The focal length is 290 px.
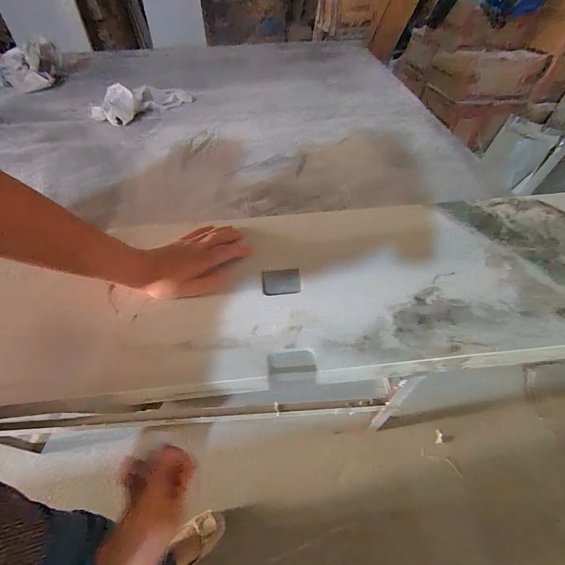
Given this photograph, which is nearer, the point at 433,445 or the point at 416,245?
the point at 416,245

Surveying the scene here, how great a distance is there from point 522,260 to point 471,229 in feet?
0.275

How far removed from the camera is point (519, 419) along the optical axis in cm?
102.0

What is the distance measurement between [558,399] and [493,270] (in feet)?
3.285

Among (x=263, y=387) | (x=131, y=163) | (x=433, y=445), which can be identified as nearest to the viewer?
(x=263, y=387)

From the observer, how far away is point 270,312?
38.6 centimetres

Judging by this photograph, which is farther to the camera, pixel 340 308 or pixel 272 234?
pixel 272 234

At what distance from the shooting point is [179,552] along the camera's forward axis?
0.783m

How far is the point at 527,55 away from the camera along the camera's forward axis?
119.4 cm

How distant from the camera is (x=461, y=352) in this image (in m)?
0.341

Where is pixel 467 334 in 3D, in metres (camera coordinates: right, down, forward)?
(0.225, 0.063, 0.357)

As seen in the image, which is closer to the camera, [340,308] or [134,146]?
[340,308]

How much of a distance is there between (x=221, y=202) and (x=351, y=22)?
243.3 cm

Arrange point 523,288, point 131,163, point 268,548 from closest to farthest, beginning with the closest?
point 523,288, point 131,163, point 268,548

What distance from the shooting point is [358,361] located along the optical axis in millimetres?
337

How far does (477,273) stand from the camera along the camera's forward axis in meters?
0.421

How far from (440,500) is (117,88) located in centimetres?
149.0

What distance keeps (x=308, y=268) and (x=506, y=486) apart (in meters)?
1.098

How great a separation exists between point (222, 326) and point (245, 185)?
332 millimetres

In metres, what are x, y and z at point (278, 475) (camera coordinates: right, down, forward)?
(-0.012, 0.637, 0.966)

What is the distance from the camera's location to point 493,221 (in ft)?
1.634

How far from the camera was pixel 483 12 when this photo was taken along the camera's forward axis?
1.342 m

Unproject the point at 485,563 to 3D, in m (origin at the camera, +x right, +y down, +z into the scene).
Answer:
(0.582, 0.807, 0.841)
